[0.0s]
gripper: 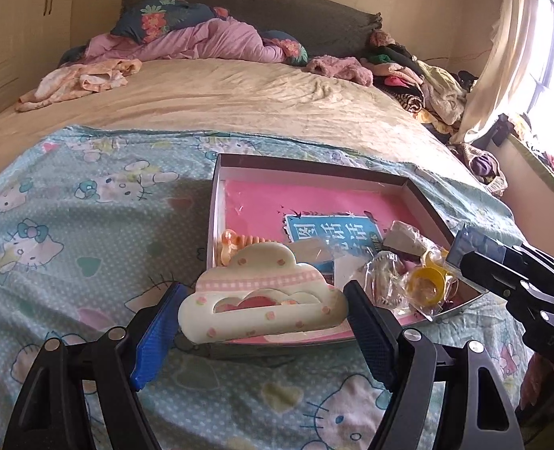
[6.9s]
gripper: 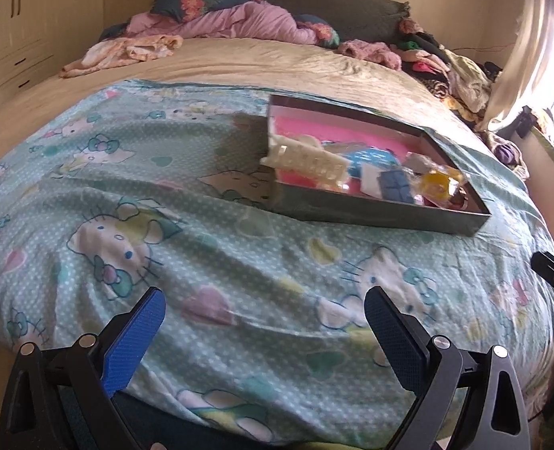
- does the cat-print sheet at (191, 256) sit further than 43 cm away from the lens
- Nope
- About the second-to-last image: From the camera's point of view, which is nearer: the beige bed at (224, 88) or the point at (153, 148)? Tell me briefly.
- The point at (153, 148) is in front.
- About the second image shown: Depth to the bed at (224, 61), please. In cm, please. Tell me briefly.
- The bed at (224, 61) sits about 63.5 cm away.
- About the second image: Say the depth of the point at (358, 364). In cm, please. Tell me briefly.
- 15.2 cm, roughly.
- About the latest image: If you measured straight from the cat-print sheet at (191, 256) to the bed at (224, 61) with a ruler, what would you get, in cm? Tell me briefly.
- 71.2 cm
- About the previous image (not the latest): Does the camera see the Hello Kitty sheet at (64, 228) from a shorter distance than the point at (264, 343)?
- Nope
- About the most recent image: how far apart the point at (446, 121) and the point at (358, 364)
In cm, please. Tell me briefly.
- Looks like 89.7 cm.
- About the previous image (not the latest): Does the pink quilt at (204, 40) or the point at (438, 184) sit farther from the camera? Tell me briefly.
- That would be the pink quilt at (204, 40).
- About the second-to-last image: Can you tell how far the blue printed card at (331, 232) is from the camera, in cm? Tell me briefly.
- I'd say 27.4 cm.
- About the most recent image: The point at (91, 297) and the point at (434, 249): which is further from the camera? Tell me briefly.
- It's the point at (434, 249).
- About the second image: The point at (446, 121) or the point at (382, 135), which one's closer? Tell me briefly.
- That's the point at (382, 135).
